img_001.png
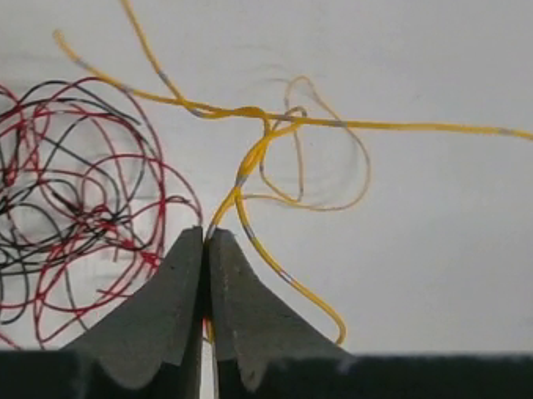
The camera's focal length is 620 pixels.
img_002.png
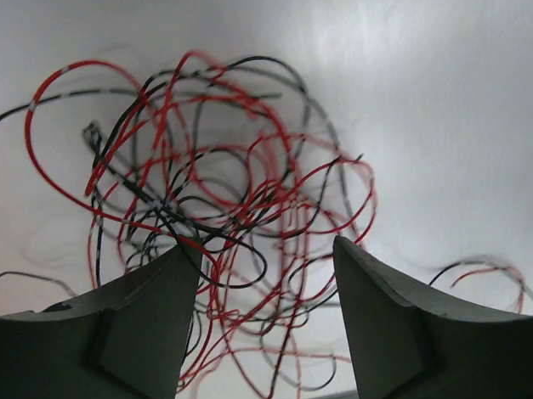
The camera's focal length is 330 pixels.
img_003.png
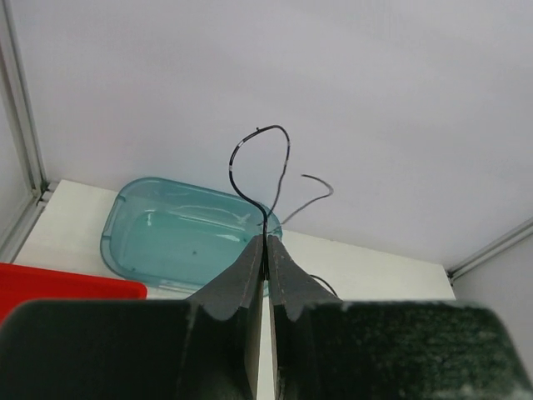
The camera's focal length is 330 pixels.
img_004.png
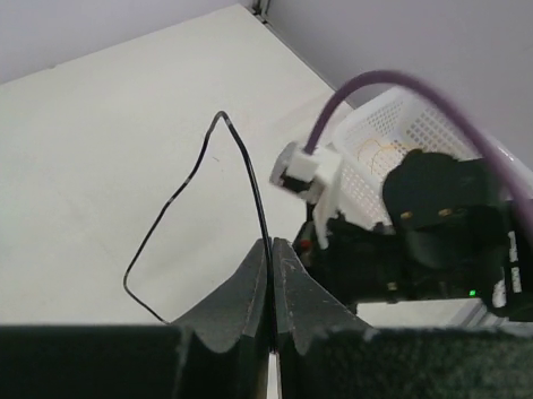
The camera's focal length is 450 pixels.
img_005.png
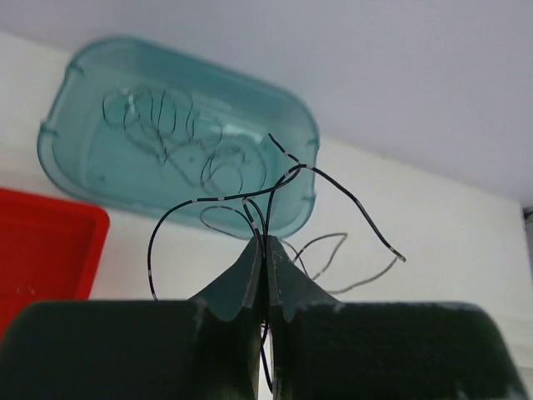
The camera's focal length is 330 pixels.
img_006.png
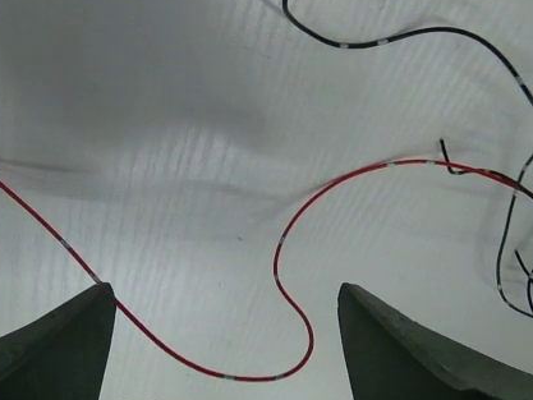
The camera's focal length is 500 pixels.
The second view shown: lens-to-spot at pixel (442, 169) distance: 17 cm
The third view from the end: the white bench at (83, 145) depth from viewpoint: 66 cm
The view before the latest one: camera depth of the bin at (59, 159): 40 cm
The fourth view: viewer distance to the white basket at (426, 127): 79 cm
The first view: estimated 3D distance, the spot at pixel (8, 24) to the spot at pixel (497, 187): 36 cm
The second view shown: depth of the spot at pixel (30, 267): 19 cm
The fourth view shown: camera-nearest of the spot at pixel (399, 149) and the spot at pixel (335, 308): the spot at pixel (335, 308)
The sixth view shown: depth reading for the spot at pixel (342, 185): 18 cm
